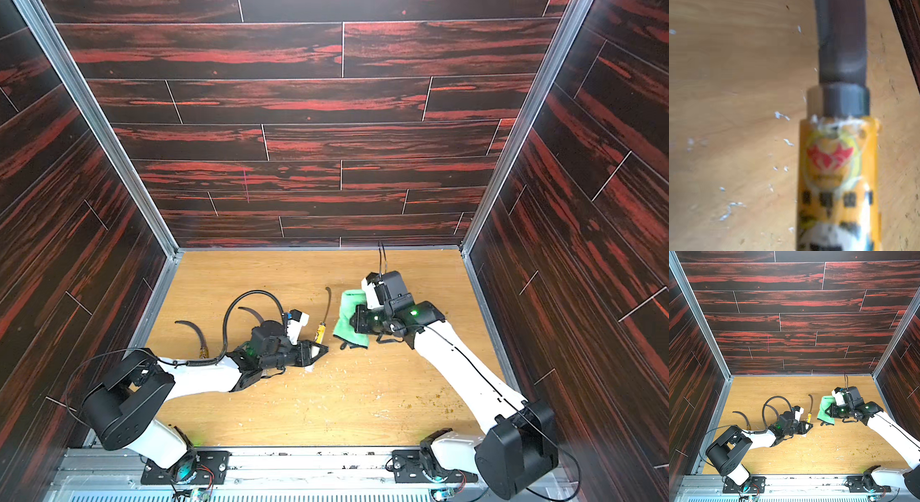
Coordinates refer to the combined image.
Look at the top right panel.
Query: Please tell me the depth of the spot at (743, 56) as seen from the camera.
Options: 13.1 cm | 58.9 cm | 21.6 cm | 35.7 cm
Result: 21.6 cm
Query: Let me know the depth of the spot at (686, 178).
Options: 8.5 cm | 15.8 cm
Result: 15.8 cm
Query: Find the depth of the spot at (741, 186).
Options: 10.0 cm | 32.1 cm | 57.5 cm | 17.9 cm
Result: 17.9 cm
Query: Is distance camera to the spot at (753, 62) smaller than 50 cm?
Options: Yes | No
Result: Yes
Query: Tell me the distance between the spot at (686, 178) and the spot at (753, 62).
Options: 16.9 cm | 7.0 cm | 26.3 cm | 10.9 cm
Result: 10.9 cm
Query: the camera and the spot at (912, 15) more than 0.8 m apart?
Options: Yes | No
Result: No
